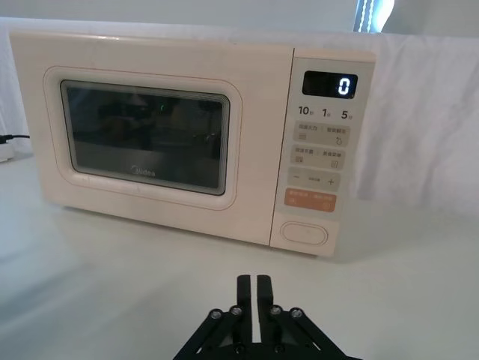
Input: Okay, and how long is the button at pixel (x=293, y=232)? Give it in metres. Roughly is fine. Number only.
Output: 0.06
